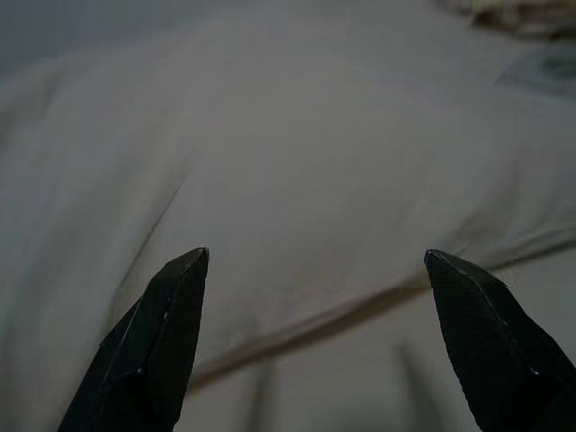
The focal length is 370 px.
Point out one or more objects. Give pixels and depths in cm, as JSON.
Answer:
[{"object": "pillow", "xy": [297, 180], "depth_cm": 22.0}]

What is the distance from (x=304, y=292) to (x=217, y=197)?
3.01 inches

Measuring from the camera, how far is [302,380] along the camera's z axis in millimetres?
211

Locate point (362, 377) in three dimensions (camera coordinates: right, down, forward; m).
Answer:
(0.042, 0.094, 0.207)

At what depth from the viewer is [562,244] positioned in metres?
0.244

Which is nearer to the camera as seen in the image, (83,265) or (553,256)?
(83,265)

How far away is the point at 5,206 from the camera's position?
20.9 centimetres

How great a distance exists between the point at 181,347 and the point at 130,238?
0.121 metres

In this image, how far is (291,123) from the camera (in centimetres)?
24.2

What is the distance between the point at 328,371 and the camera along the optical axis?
0.212 meters

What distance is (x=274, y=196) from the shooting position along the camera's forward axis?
8.37 inches

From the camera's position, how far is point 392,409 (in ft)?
0.634

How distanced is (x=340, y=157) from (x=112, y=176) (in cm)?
13.9

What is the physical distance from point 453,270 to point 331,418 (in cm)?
13.9

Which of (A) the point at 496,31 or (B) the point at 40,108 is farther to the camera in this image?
(A) the point at 496,31

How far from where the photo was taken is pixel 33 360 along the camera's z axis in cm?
15.3

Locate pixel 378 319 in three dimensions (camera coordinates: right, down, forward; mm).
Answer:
(56, 66, 226)

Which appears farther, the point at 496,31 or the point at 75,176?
the point at 496,31
